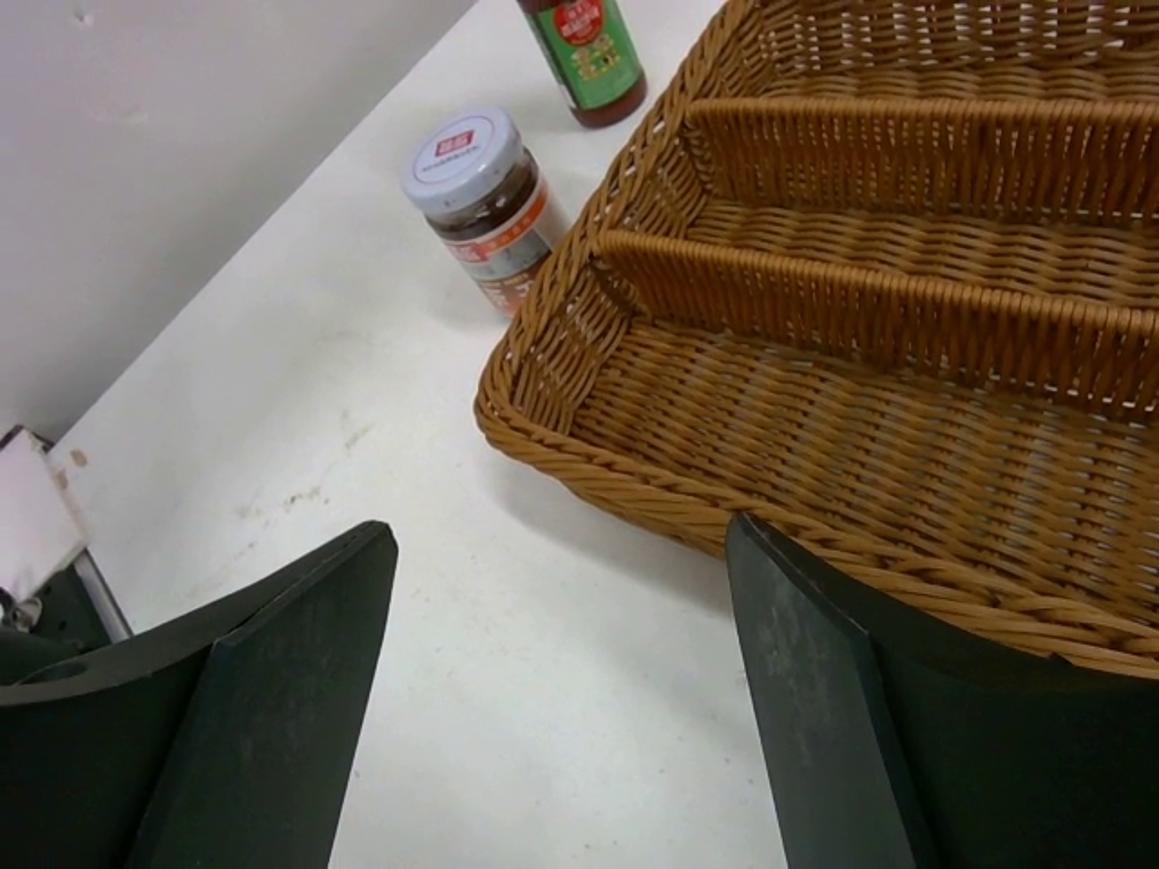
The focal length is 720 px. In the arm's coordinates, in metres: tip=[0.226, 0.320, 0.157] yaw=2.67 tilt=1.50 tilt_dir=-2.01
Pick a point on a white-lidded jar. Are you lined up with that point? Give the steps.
White-lidded jar: pixel (473, 180)
Spot straight below the gripper: (728, 701)
Gap right in the picture: about -0.064 m
Gap up in the picture: about 0.214 m
Picture right, in the arm's axes = (cos(yaw), sin(yaw)) = (cos(2.67), sin(2.67)) = (-0.891, 0.454)
Picture up, in the arm's axes = (-sin(yaw), cos(yaw)) = (-0.454, -0.891)
Move = gap right * picture right + gap up * picture up = -0.064 * (-0.891, 0.454) + 0.214 * (-0.454, -0.891) = (-0.040, -0.220) m
New position = tip + move = (0.226, 0.320) + (-0.040, -0.220) = (0.186, 0.100) m
Distance to move = sqrt((-0.040)^2 + (-0.220)^2) = 0.224 m
Lined up (within 0.02 m)? 0.224 >= 0.02, so no
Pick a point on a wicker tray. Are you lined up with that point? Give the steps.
Wicker tray: pixel (855, 321)
Spot straight below the gripper: (728, 701)
Gap right in the picture: about 0.075 m
Gap up in the picture: about 0.120 m
Picture right, in the arm's axes = (cos(yaw), sin(yaw)) = (cos(2.67), sin(2.67)) = (-0.891, 0.454)
Picture up, in the arm's axes = (-sin(yaw), cos(yaw)) = (-0.454, -0.891)
Move = gap right * picture right + gap up * picture up = 0.075 * (-0.891, 0.454) + 0.120 * (-0.454, -0.891) = (-0.121, -0.073) m
New position = tip + move = (0.226, 0.320) + (-0.121, -0.073) = (0.105, 0.247) m
Distance to move = sqrt((-0.121)^2 + (-0.073)^2) = 0.141 m
Lined up (within 0.02 m)? 0.141 >= 0.02, so no
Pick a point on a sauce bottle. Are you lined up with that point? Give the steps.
Sauce bottle: pixel (582, 35)
Spot straight below the gripper: (728, 701)
Gap right in the picture: about -0.020 m
Gap up in the picture: about 0.360 m
Picture right, in the arm's axes = (cos(yaw), sin(yaw)) = (cos(2.67), sin(2.67)) = (-0.891, 0.454)
Picture up, in the arm's axes = (-sin(yaw), cos(yaw)) = (-0.454, -0.891)
Move = gap right * picture right + gap up * picture up = -0.020 * (-0.891, 0.454) + 0.360 * (-0.454, -0.891) = (-0.146, -0.330) m
New position = tip + move = (0.226, 0.320) + (-0.146, -0.330) = (0.080, -0.010) m
Distance to move = sqrt((-0.146)^2 + (-0.330)^2) = 0.361 m
Lined up (within 0.02 m)? 0.361 >= 0.02, so no
